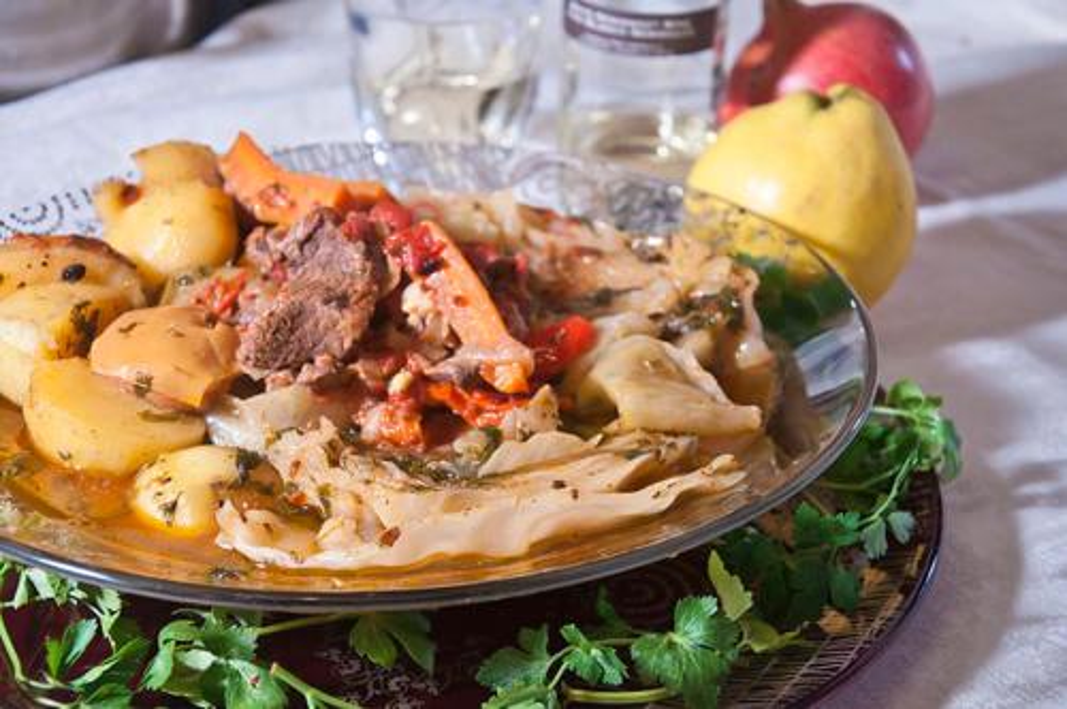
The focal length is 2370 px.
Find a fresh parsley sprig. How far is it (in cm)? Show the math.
Position in the image: (893, 464)
Opposite edges: (865, 552), (927, 396)
Apparent span = √((927 − 865)² + (552 − 396)²) = 168 px
Real span ≈ 5.9 cm
Distance = focal length × real span / apparent span = 2370 × 5.9 / 168 = 83.2 cm
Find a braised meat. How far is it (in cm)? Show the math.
Position in the image: (312, 295)
Opposite edges: (276, 372), (348, 221)
Apparent span = √((348 − 276)² + (372 − 221)²) = 167 px
Real span ≈ 5.6 cm
Distance = focal length × real span / apparent span = 2370 × 5.6 / 167 = 79.5 cm
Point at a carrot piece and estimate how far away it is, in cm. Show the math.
Position in the image: (287, 186)
Opposite edges: (220, 171), (389, 197)
Apparent span = √((389 − 220)² + (197 − 171)²) = 171 px
Real span ≈ 6.2 cm
Distance = focal length × real span / apparent span = 2370 × 6.2 / 171 = 85.9 cm
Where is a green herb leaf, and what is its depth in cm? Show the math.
Position in the image: (393, 635)
Opposite edges: (351, 633), (434, 643)
Apparent span = √((434 − 351)² + (643 − 633)²) = 84 px
Real span ≈ 2.5 cm
Distance = focal length × real span / apparent span = 2370 × 2.5 / 84 = 70.5 cm
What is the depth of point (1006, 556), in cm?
83.2
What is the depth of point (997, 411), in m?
0.93
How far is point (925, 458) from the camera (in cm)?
83.0
